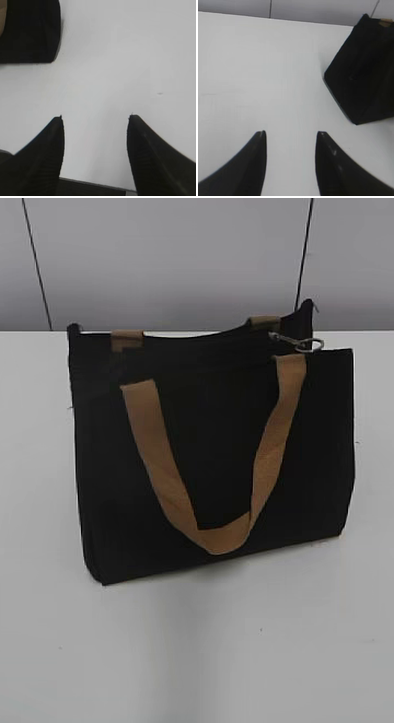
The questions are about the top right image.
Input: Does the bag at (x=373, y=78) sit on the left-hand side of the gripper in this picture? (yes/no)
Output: no
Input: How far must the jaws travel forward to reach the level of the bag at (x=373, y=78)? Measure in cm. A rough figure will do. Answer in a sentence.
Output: The remaining forward travel before the fingers are even with the bag at (x=373, y=78) is 22 centimetres.
